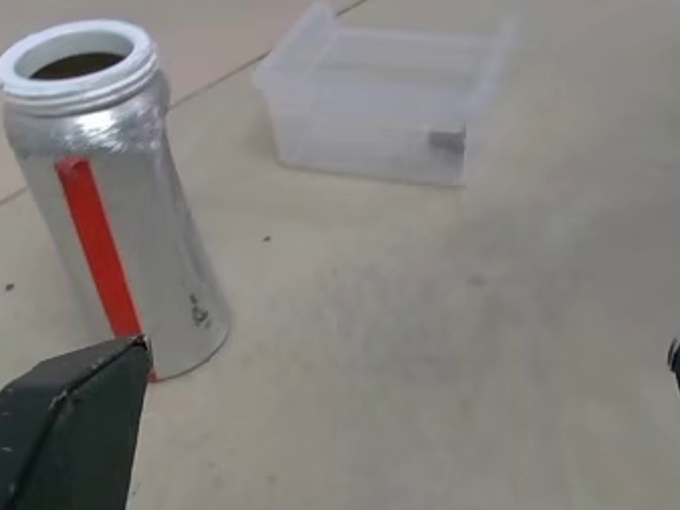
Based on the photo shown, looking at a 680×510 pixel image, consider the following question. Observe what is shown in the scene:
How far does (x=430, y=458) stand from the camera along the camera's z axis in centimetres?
23.3

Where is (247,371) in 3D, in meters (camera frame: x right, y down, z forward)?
(-0.031, 0.040, 0.268)

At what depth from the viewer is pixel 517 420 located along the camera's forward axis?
243 mm

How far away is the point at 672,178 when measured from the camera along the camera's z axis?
1.103 feet

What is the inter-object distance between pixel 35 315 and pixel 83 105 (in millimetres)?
115

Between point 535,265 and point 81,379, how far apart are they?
0.240m

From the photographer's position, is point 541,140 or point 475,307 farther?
point 541,140

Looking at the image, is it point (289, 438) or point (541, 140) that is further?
point (541, 140)

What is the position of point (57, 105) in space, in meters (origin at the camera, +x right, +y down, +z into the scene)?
(-0.074, -0.039, 0.213)

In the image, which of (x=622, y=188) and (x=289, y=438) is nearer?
(x=289, y=438)

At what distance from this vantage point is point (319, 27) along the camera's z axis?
0.405m

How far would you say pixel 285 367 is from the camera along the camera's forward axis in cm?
26.8

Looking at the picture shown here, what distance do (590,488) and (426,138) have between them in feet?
0.537

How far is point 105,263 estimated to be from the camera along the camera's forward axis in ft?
0.784

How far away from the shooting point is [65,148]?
0.217 meters

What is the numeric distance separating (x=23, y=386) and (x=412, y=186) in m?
0.280

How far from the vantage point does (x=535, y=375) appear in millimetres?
256

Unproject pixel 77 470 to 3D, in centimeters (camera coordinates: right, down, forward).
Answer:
(-2.5, 2.1, 7.4)

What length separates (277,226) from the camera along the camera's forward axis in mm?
332

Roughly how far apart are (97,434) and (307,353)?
193mm
